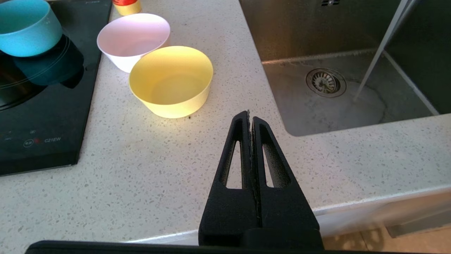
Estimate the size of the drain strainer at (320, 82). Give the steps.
Actual size ~ 11.0 cm
Edge pixels: (306, 82), (345, 82)
Size in the image = 345 - 306 = 39 px
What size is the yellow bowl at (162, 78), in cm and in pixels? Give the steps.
Actual size ~ 12.2 cm
Edge pixels: (130, 71), (209, 89)
Size in the image = sqrt((209 - 130)**2 + (89 - 71)**2) = 81 px
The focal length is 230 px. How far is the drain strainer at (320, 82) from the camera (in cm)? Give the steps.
Depth = focal length * actual size / size in the image = 230 * 11.0 / 39 = 64.9 cm
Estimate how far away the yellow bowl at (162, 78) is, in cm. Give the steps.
Depth = focal length * actual size / size in the image = 230 * 12.2 / 81 = 34.6 cm
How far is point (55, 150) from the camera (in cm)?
32.2
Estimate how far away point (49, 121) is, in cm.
35.1
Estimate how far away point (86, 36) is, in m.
0.454
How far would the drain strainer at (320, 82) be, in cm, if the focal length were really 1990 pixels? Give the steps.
Depth = focal length * actual size / size in the image = 1990 * 11.0 / 39 = 561.3 cm
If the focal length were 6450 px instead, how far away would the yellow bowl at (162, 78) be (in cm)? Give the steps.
Depth = focal length * actual size / size in the image = 6450 * 12.2 / 81 = 971.5 cm
